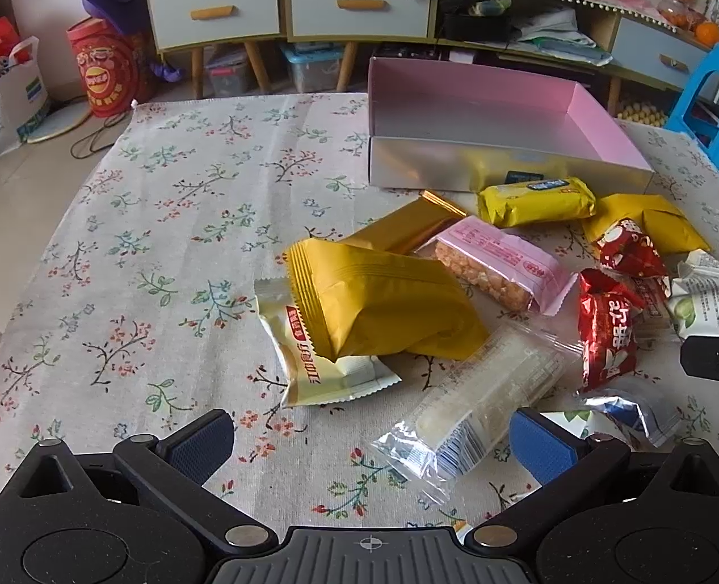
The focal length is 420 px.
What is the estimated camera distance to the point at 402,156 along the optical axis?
1.003 ft

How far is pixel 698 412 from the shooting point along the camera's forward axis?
199 millimetres

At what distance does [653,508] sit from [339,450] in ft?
0.541

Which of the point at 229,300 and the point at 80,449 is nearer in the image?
the point at 80,449

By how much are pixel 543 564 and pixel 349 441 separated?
0.164m

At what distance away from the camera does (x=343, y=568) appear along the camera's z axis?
0.169 feet

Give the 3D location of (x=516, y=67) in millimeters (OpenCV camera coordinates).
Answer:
(445, -652, 1039)

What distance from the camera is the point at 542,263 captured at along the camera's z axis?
23.8cm

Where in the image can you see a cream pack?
(315, 367)

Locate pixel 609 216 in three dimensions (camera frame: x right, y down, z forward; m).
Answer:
(0.179, -0.056, 0.264)

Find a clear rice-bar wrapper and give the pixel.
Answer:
[480,401]

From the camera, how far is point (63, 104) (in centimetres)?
125.3

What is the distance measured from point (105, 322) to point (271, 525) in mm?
177

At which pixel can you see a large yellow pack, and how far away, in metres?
(383, 305), 0.188 metres

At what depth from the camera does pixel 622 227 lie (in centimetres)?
23.1

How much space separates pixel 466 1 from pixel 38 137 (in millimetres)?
1439

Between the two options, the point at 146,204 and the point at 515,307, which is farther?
the point at 146,204

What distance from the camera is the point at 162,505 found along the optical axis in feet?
0.218

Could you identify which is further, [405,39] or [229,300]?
[405,39]

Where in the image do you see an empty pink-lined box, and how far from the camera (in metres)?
[486,106], 0.439 metres

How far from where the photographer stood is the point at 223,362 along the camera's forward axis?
23.5 centimetres
